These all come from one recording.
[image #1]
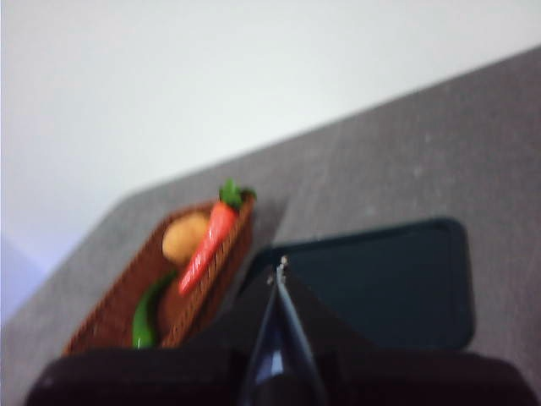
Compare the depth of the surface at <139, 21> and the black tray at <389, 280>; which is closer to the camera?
The black tray at <389, 280>

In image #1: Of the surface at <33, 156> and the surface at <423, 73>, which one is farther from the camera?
The surface at <33, 156>

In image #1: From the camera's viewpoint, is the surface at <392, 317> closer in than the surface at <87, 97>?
Yes

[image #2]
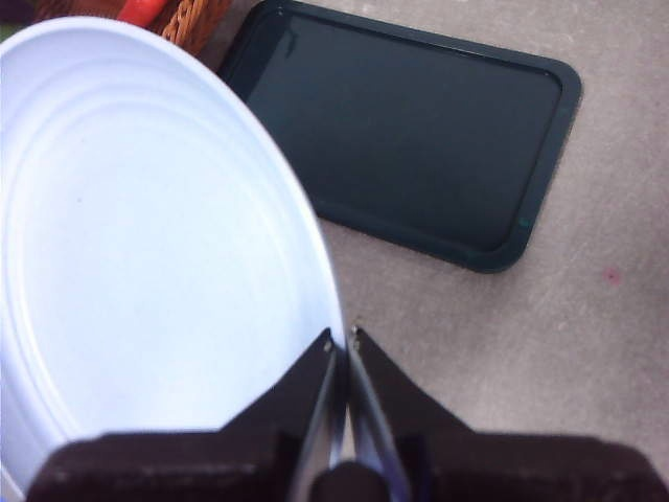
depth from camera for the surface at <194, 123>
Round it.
Approx. 15 cm

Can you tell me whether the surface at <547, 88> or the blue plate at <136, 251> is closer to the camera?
The blue plate at <136, 251>

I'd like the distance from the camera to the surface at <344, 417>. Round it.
Approx. 12 cm

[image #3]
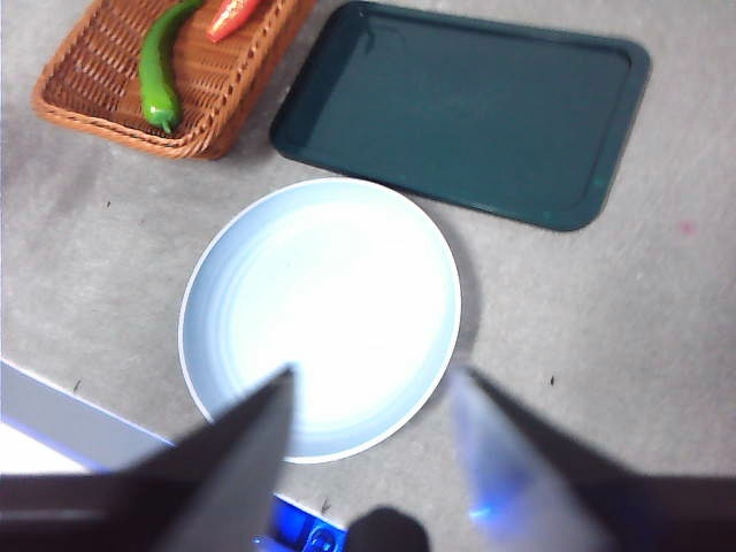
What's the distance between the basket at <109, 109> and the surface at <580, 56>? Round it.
Approx. 41 cm

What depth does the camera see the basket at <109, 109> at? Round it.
Approx. 49 cm

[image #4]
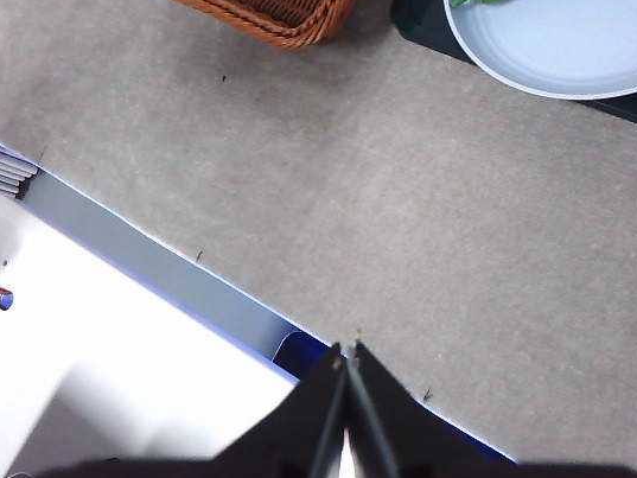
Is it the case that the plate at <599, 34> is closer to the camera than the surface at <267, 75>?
Yes

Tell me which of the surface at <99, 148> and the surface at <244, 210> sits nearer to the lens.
The surface at <244, 210>

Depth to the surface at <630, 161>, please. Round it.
Approx. 33 cm

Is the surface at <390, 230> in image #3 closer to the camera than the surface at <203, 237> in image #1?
Yes

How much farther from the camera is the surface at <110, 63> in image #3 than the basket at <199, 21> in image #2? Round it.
13 cm

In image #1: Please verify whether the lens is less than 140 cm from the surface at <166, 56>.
Yes

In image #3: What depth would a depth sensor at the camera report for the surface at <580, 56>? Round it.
Approx. 39 cm

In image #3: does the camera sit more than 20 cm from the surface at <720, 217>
Yes

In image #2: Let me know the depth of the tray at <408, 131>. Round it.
Approx. 35 cm

